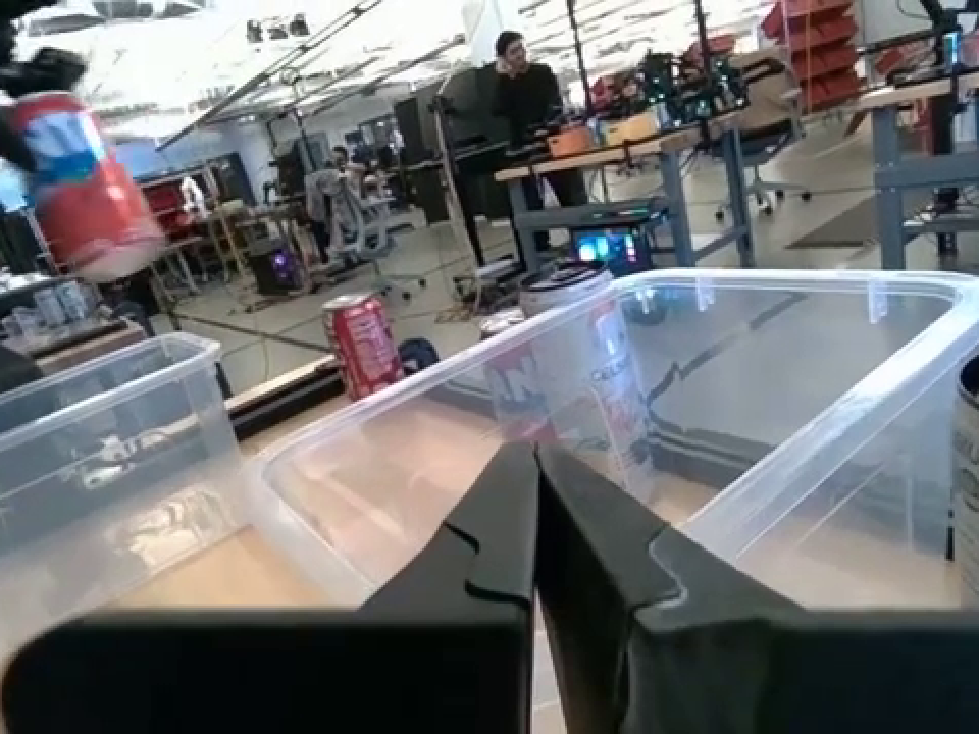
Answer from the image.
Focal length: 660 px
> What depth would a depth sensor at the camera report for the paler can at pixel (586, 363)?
Roughly 38.4 cm
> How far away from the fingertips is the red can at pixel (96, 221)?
Roughly 44.5 cm
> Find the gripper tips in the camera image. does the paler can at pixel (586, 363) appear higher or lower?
Higher
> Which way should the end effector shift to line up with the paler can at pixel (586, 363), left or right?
Right
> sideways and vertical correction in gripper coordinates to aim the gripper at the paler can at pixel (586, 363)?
Right by 5.4 cm and down by 7.7 cm
